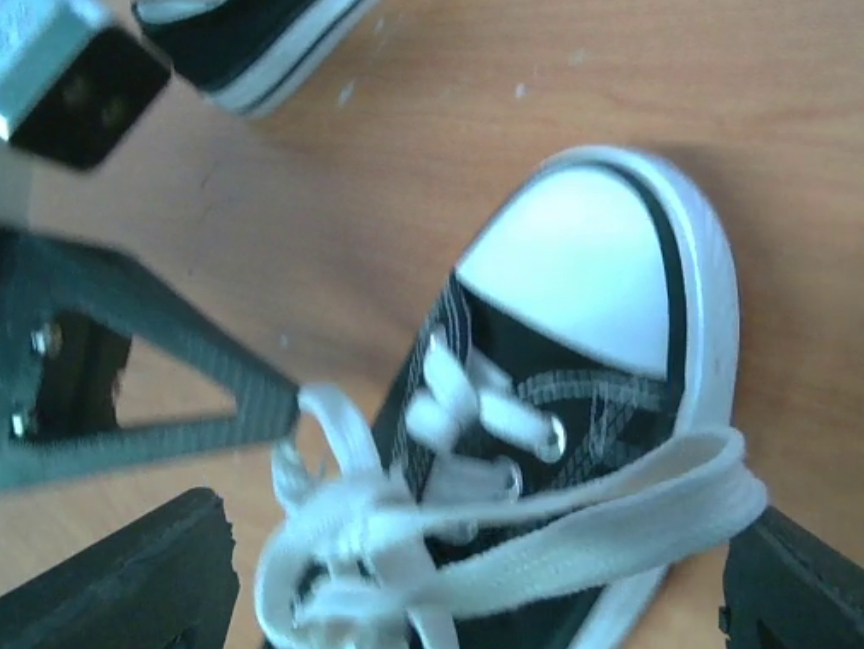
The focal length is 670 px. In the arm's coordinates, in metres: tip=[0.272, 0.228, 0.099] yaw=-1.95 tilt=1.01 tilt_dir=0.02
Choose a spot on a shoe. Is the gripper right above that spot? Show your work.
Shoe: pixel (550, 455)
Going straight down, the gripper lands at: (663, 570)
Offset right in the picture ≈ -0.018 m
Offset up in the picture ≈ 0.025 m
Picture right, in the arm's axes = (cos(yaw), sin(yaw)) = (cos(-1.95), sin(-1.95)) = (-0.370, -0.929)
Picture up, in the arm's axes = (-sin(yaw), cos(yaw)) = (0.929, -0.370)
Move = offset right × picture right + offset up × picture up = -0.018 × (-0.370, -0.929) + 0.025 × (0.929, -0.370) = (0.030, 0.007) m
Goal = tip + move = (0.272, 0.228) + (0.030, 0.007) = (0.302, 0.235) m
Length of the move = √(0.030² + 0.007²) = 0.031 m
Lined up (within 0.02 m)? 0.031 ≥ 0.02, so no
